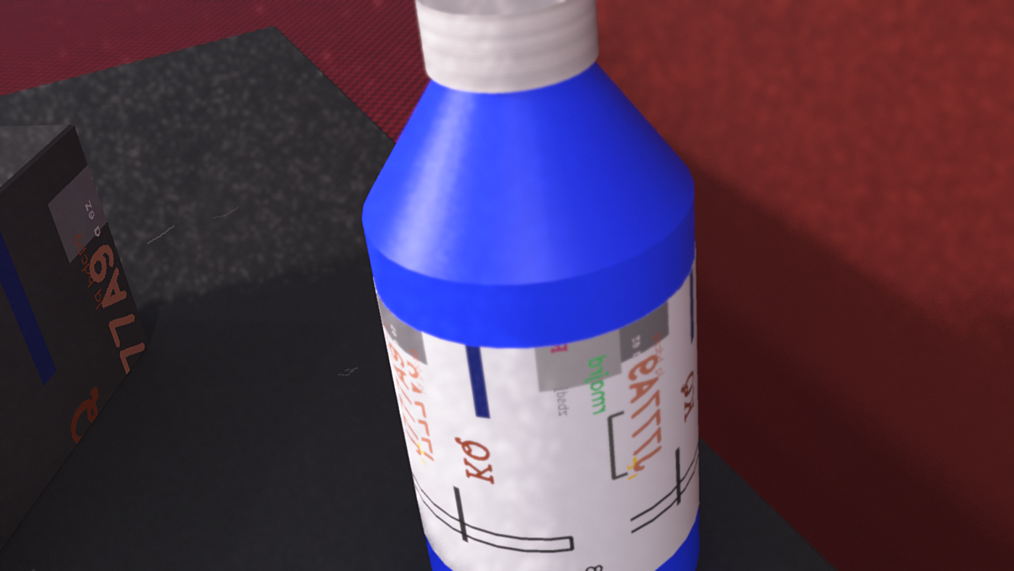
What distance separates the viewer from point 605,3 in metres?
0.621

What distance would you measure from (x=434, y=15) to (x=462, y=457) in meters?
0.081

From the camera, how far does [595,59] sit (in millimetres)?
189

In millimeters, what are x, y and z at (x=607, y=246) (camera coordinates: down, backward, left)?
(-6, -186, -16)

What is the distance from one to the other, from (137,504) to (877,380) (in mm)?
342

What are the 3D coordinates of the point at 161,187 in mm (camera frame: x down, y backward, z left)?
(-38, -434, 133)

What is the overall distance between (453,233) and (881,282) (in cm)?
33.9

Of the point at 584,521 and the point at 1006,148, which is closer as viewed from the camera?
the point at 584,521

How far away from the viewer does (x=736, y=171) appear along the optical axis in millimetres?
555

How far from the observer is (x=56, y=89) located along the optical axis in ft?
1.747

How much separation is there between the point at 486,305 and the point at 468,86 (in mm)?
36

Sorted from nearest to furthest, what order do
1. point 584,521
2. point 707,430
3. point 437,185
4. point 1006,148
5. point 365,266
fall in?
point 437,185 → point 584,521 → point 365,266 → point 1006,148 → point 707,430

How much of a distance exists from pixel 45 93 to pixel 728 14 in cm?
32.1

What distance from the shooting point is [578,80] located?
18.8cm

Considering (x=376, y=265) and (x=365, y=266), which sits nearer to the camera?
(x=376, y=265)

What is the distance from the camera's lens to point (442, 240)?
188 mm

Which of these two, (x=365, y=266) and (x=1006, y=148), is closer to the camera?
(x=365, y=266)

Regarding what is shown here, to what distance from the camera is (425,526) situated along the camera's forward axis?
0.788ft

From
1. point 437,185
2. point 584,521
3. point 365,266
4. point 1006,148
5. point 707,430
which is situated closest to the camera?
point 437,185

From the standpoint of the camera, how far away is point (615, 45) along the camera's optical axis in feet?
2.053

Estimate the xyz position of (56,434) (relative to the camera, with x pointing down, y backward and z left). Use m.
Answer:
(0.039, -0.296, 0.118)

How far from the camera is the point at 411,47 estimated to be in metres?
3.134

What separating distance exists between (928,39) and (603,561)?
274 millimetres
